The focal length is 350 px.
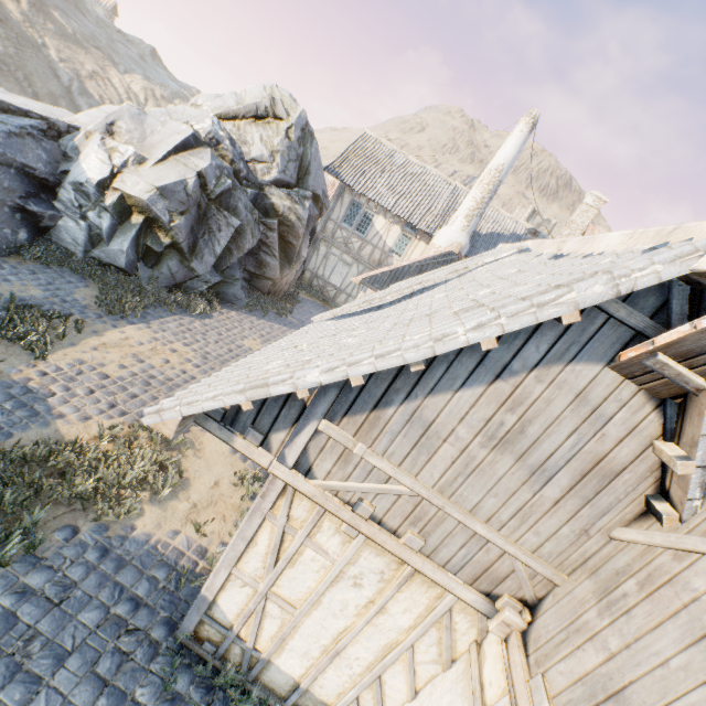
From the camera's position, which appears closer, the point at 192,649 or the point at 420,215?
the point at 192,649

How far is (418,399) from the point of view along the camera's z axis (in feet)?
8.50

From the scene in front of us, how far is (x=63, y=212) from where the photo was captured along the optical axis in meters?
9.92

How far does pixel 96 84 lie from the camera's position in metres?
41.6

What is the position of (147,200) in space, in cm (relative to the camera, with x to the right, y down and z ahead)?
(-598, -444, 1027)

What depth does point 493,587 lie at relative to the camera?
287 centimetres

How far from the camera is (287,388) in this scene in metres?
2.49

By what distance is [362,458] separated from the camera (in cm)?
279

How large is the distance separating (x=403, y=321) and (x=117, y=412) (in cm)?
575

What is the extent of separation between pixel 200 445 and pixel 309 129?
43.6ft

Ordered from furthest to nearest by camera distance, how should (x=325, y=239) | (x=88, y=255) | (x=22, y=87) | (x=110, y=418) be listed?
(x=22, y=87)
(x=325, y=239)
(x=88, y=255)
(x=110, y=418)

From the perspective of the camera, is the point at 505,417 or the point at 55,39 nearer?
the point at 505,417

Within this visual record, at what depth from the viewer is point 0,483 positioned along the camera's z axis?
14.9 feet

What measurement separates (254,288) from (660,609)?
14.7 meters

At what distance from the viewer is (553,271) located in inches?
117

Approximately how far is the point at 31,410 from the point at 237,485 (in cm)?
348

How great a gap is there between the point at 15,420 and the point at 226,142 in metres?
11.1

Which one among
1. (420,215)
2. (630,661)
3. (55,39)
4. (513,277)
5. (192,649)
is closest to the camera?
(630,661)

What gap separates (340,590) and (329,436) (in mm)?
1826

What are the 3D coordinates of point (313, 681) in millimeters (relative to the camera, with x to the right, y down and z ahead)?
(-429, 3595, 3867)

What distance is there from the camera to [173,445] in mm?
6445

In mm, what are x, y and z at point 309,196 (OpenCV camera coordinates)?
(-1799, -6446, 14578)
